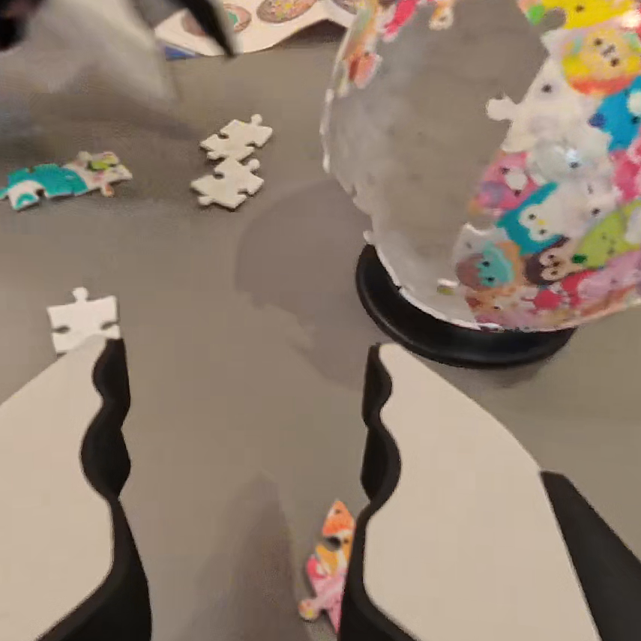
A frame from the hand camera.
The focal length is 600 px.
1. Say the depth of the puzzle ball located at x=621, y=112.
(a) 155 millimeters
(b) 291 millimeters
a
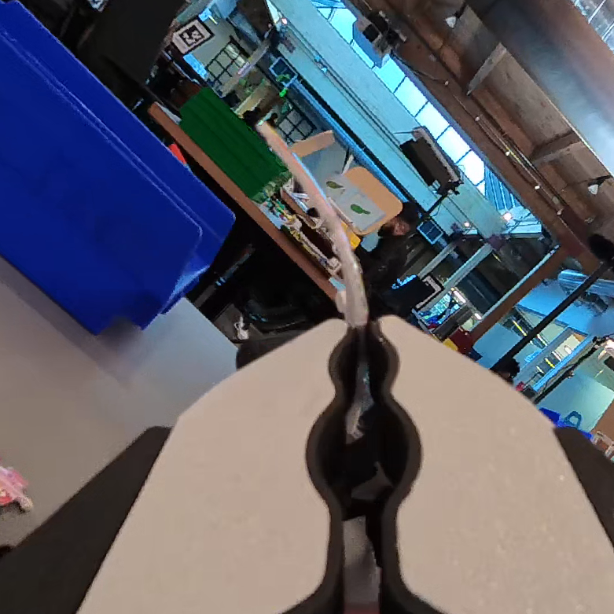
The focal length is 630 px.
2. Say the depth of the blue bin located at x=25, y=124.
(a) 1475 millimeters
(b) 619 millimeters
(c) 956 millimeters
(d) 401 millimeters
d
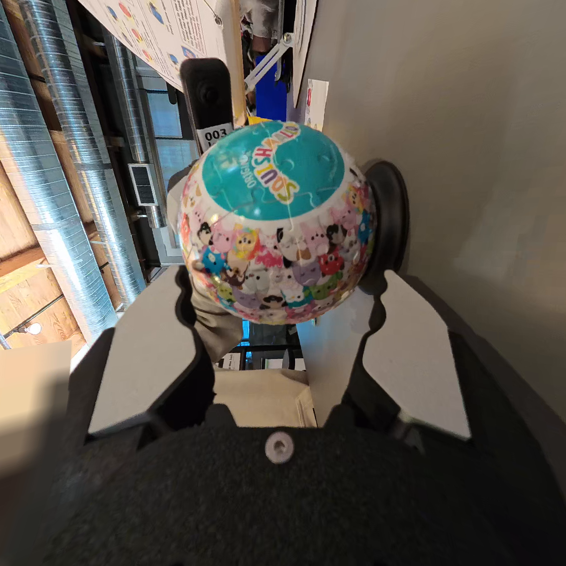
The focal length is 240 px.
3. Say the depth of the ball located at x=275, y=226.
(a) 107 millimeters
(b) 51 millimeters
a
